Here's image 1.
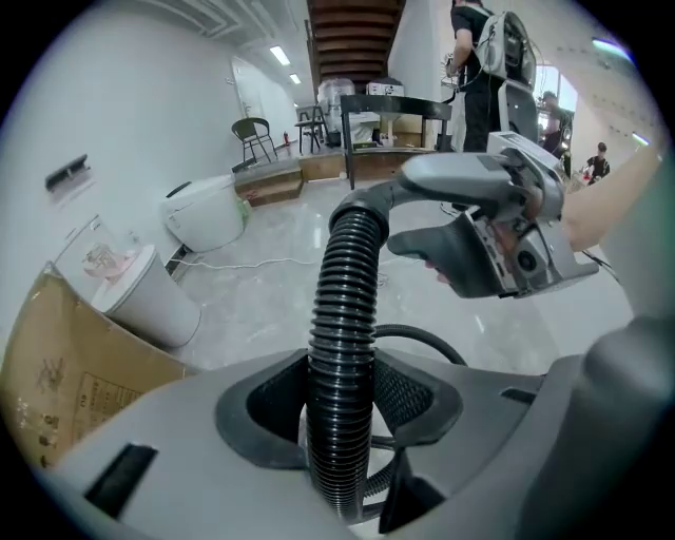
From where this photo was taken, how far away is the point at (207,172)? approximately 1.309 m
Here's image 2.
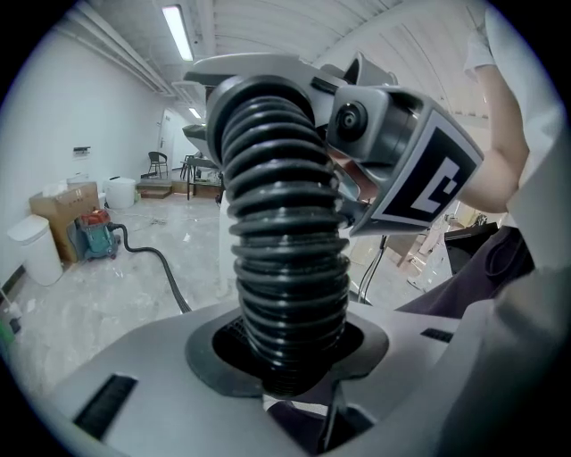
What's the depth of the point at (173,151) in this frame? approximately 3.715 m
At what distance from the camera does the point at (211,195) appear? approximately 2.998 m
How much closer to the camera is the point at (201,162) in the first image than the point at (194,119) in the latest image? 3.253 m
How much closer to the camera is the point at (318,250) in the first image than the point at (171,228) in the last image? 0.545 m
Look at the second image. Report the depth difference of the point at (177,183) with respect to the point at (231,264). approximately 1.579 m
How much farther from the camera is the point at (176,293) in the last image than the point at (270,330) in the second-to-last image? 0.164 m
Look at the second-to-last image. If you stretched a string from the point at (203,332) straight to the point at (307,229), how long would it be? approximately 0.882 m
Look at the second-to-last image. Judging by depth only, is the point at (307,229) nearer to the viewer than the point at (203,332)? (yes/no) no
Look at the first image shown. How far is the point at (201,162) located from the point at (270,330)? approximately 1.935 m
